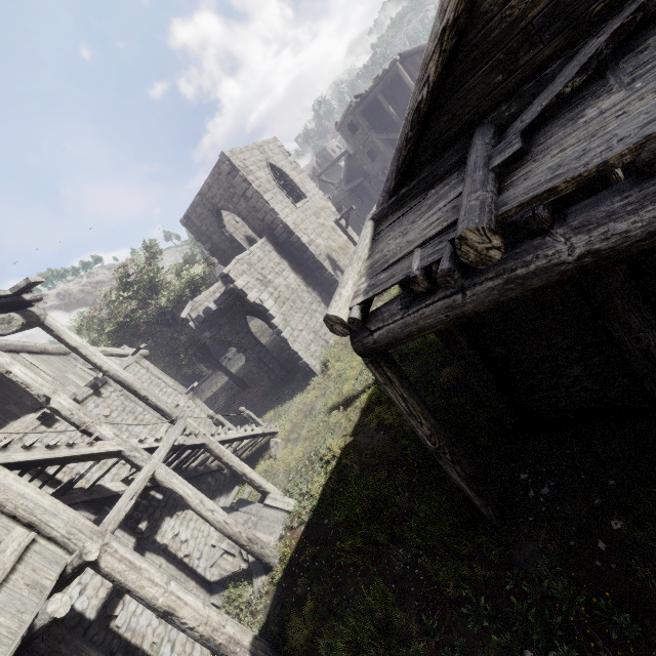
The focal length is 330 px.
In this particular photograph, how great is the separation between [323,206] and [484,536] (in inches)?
809

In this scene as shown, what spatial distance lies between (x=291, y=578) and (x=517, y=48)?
10983mm

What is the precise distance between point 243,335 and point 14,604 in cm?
1442

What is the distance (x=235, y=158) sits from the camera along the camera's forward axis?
1775 centimetres

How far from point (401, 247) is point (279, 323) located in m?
12.6

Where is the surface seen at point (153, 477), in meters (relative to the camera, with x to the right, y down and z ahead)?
(-4.37, 3.73, 8.20)

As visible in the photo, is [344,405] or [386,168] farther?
[386,168]

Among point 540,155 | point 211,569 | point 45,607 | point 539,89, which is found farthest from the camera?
point 211,569

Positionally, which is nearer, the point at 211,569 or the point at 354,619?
the point at 354,619

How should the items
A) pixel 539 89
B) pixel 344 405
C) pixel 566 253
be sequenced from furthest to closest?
1. pixel 344 405
2. pixel 539 89
3. pixel 566 253

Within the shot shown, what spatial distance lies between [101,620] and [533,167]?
11.1 metres

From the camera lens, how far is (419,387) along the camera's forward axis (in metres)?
10.6

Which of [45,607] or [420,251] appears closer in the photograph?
[420,251]

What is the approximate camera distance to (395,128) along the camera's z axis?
29.7 m

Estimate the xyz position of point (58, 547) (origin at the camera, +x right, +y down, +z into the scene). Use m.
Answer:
(-4.69, 3.83, 5.71)

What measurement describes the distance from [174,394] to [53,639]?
944 cm

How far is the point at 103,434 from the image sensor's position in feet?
25.8

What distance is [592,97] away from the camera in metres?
3.04

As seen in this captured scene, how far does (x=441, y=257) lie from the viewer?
3455 mm

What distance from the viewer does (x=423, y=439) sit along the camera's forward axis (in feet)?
17.5

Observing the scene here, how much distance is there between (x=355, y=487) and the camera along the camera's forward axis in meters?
8.43

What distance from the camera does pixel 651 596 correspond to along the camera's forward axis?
3980 mm

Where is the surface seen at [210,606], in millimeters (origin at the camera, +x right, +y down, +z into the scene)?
(-2361, 5598, 6598)
